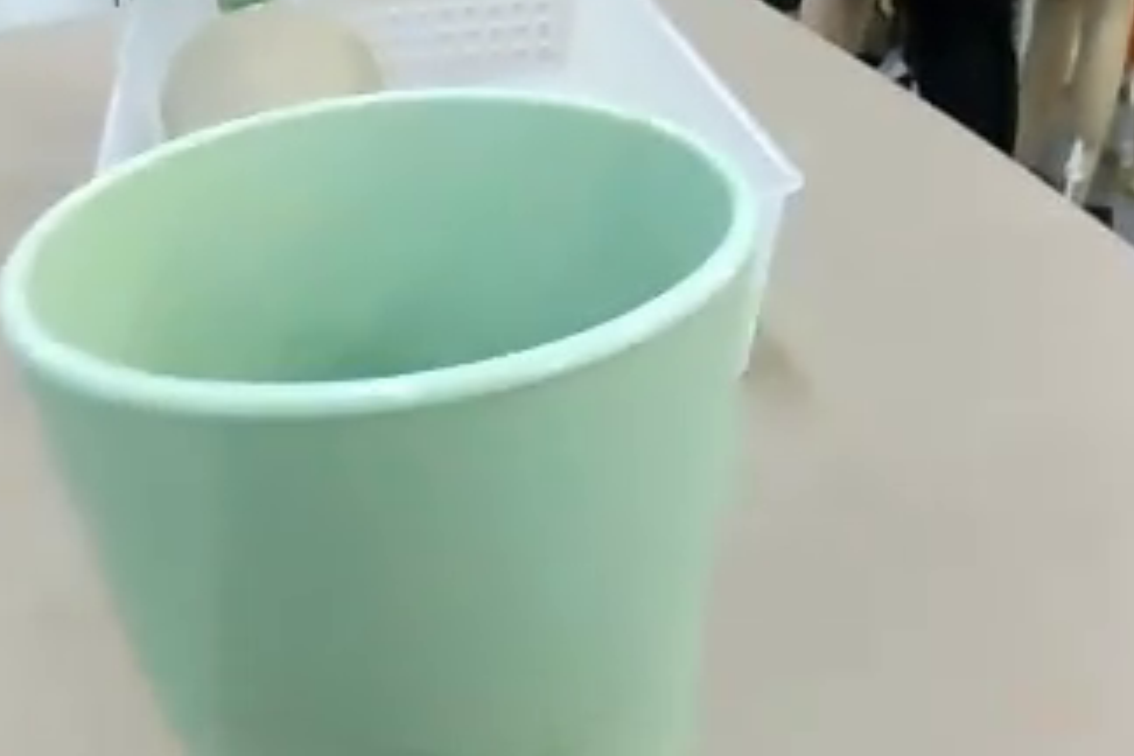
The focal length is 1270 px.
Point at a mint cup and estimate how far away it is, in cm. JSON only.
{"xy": [309, 519], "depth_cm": 11.6}
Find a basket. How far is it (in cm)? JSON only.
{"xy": [533, 5], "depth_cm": 56.8}
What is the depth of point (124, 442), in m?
0.117
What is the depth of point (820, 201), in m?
0.524
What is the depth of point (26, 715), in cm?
30.8
